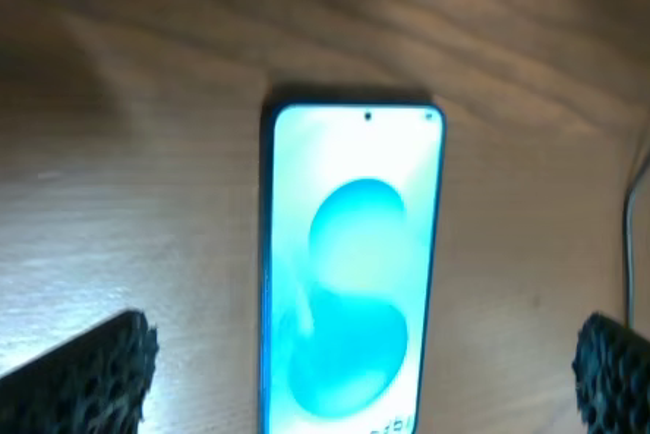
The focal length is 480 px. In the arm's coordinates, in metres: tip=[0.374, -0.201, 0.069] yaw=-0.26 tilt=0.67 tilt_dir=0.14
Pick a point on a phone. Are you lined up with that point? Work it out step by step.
Phone: pixel (352, 162)
Spot straight below the gripper: (225, 229)
Gap right in the picture: about 0.043 m
Gap up in the picture: about 0.020 m
Picture right, in the arm's axes = (cos(yaw), sin(yaw)) = (cos(-0.26), sin(-0.26)) = (0.966, -0.257)
Picture up, in the arm's axes = (-sin(yaw), cos(yaw)) = (0.257, 0.966)
Move = gap right * picture right + gap up * picture up = 0.043 * (0.966, -0.257) + 0.020 * (0.257, 0.966) = (0.047, 0.008) m
Target = tip + move = (0.374, -0.201) + (0.047, 0.008) = (0.421, -0.193) m
Distance to move = sqrt(0.047^2 + 0.008^2) = 0.048 m
Lined up (within 0.02 m)? 0.048 >= 0.02, so no
